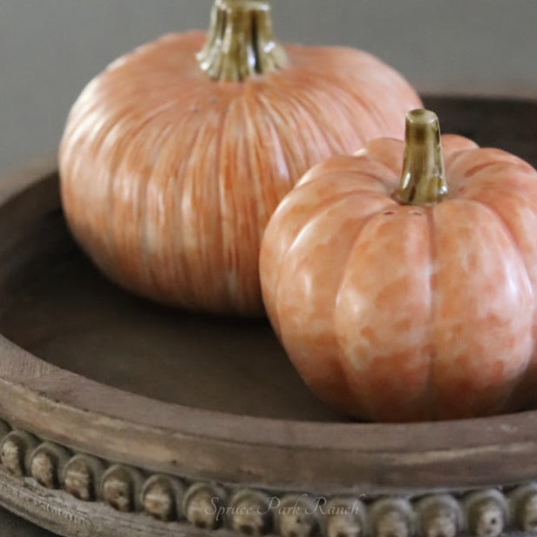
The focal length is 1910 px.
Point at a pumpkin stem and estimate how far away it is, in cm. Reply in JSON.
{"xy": [422, 161], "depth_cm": 68.9}
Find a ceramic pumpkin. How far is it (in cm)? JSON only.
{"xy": [211, 152], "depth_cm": 77.9}
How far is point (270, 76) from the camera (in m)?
0.809
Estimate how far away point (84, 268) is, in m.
0.850
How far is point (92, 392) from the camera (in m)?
0.649
